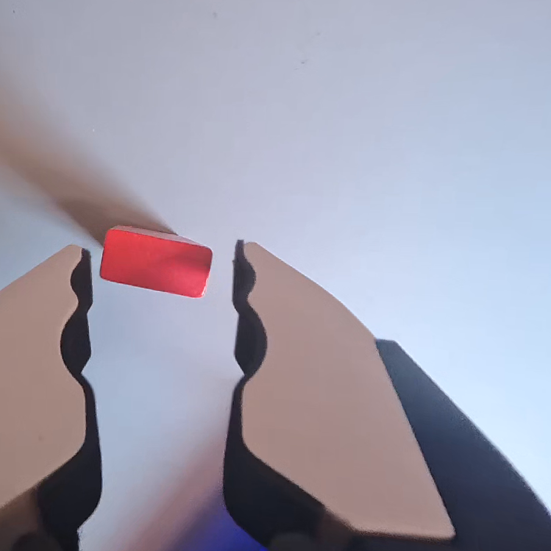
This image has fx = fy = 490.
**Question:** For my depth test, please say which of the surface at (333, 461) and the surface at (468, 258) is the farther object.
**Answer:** surface at (468, 258)

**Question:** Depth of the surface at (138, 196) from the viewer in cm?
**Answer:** 21.3

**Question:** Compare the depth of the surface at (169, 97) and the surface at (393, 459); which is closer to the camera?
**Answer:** surface at (393, 459)

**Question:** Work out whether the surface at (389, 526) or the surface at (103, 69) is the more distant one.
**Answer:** surface at (103, 69)

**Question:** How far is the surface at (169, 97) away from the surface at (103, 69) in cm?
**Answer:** 3.1

